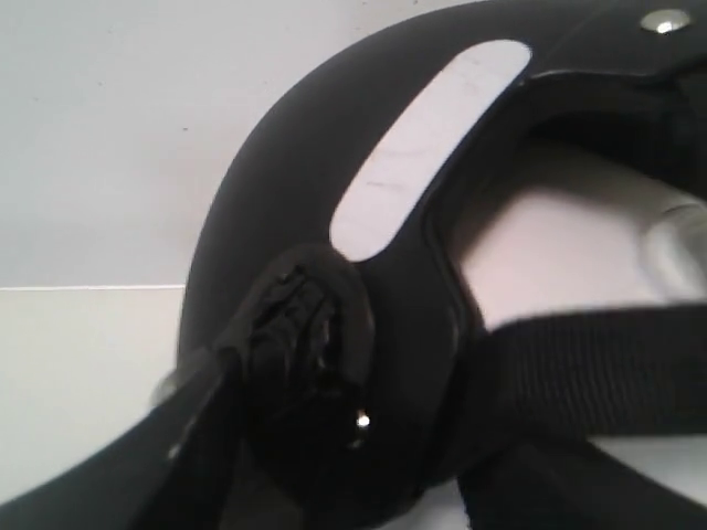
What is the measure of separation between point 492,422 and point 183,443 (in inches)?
1.77

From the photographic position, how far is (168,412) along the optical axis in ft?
0.287

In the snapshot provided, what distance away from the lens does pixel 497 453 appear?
0.089 m

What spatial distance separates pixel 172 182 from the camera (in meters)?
0.572

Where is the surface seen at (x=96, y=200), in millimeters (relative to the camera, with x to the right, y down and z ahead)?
(-271, -45, 582)

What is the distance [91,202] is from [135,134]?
0.346 feet

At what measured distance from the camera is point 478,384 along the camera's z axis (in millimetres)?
85

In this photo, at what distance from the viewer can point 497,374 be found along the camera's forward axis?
0.268 ft

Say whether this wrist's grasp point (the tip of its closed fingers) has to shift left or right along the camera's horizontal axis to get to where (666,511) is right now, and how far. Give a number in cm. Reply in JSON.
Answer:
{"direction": "right", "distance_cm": 3.7}

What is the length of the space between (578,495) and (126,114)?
534 millimetres

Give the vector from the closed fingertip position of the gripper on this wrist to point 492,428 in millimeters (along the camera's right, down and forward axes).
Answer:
(21, -4, -39)

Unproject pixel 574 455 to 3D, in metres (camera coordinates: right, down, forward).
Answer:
(0.031, 0.030, 0.077)

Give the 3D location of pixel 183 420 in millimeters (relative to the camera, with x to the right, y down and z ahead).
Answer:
(-26, 28, 85)

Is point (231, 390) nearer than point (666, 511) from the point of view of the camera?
No

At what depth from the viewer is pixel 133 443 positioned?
79mm

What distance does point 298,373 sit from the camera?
9.6 cm

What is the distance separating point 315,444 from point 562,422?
1.61 inches

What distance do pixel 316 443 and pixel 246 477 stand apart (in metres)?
0.018

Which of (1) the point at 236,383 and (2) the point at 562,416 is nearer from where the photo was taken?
(2) the point at 562,416

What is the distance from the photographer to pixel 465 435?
0.275 ft

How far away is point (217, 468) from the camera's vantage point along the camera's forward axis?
9.5 centimetres

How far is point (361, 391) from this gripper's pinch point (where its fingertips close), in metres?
0.030

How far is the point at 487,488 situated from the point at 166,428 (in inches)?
2.14
